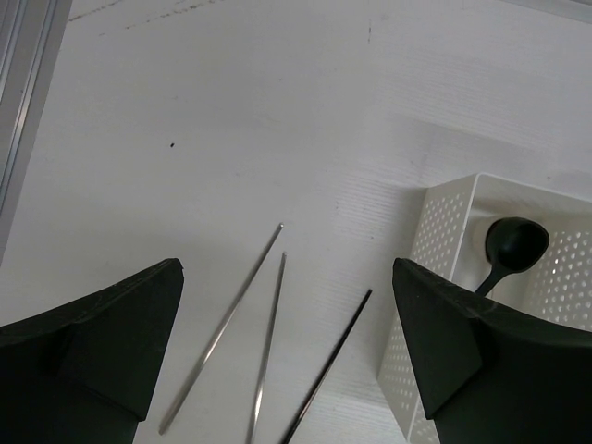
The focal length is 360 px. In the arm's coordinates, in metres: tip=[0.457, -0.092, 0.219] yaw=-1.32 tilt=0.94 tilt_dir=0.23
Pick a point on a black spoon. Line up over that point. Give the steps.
Black spoon: at (516, 240)
Spot straight below the gripper: (289, 255)
Error right in the picture ~ 0.191 m
Error up in the picture ~ 0.012 m
Picture right, in the arm's axes = (cos(yaw), sin(yaw)) = (cos(-1.32), sin(-1.32)) = (0.248, -0.969)
Picture up, in the arm's axes = (-sin(yaw), cos(yaw)) = (0.969, 0.248)
Move = error right * picture right + error up * picture up = 0.191 * (0.248, -0.969) + 0.012 * (0.969, 0.248) = (0.059, -0.182) m
New position = tip + move = (0.457, -0.092) + (0.059, -0.182) = (0.516, -0.274) m
Distance to move = sqrt(0.059**2 + (-0.182)**2) = 0.191 m
Lined up before the move (within 0.02 m)? 0.191 >= 0.02, so no
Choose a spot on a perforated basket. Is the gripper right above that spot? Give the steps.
Perforated basket: at (553, 291)
Spot straight below the gripper: (289, 255)
Error right in the picture ~ 0.229 m
Error up in the picture ~ -0.033 m
Picture right, in the arm's axes = (cos(yaw), sin(yaw)) = (cos(-1.32), sin(-1.32)) = (0.248, -0.969)
Picture up, in the arm's axes = (-sin(yaw), cos(yaw)) = (0.969, 0.248)
Move = error right * picture right + error up * picture up = 0.229 * (0.248, -0.969) + (-0.033) * (0.969, 0.248) = (0.025, -0.230) m
New position = tip + move = (0.457, -0.092) + (0.025, -0.230) = (0.482, -0.322) m
Distance to move = sqrt(0.025**2 + (-0.230)**2) = 0.231 m
Lined up (within 0.02 m)? 0.231 >= 0.02, so no
